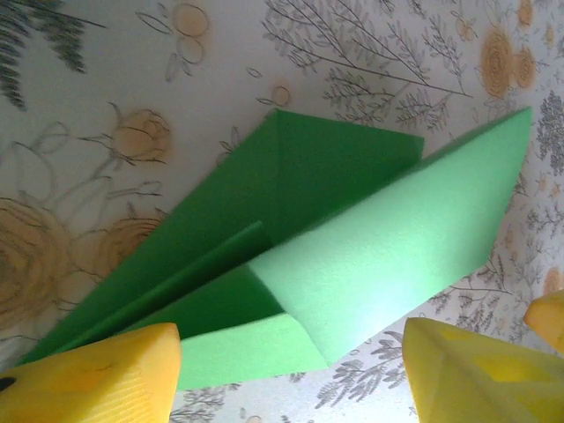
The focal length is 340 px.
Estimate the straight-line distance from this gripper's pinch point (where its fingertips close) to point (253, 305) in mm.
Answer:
21

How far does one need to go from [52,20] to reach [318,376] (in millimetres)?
174

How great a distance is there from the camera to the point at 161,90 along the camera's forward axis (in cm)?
11.6

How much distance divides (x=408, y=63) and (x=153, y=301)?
0.170 m

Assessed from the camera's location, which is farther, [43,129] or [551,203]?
[551,203]

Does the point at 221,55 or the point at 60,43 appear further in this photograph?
the point at 221,55

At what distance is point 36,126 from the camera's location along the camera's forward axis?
9.8 cm

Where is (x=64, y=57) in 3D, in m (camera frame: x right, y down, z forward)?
(-0.065, -0.046, 0.101)

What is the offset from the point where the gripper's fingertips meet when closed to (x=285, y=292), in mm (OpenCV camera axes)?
(-2, -8, 20)

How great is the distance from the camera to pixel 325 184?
14.9 cm

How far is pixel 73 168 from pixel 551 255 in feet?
1.240

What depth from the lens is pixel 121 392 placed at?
64 millimetres

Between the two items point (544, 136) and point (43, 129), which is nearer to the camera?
point (43, 129)

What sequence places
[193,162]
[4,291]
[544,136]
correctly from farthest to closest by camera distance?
1. [544,136]
2. [193,162]
3. [4,291]

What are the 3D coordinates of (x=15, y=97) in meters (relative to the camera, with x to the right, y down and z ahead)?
(-0.075, -0.032, 0.095)

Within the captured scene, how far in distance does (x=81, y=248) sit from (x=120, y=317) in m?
0.025

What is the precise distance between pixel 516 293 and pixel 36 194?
0.328m

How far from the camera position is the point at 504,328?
0.897ft

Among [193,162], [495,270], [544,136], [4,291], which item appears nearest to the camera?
[4,291]

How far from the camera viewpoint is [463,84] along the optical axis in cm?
21.4

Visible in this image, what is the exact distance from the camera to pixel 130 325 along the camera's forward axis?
0.107 metres

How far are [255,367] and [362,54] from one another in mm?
147

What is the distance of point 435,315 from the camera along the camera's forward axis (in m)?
0.218

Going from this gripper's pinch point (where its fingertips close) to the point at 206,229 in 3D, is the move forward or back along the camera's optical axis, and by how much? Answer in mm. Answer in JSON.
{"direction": "forward", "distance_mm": 32}

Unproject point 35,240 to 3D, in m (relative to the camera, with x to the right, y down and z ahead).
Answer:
(-0.074, 0.008, 0.100)

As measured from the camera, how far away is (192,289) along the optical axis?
11.5 cm

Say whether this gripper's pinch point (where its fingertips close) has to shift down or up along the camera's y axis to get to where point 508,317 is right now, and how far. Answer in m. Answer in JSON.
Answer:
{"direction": "down", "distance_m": 0.052}
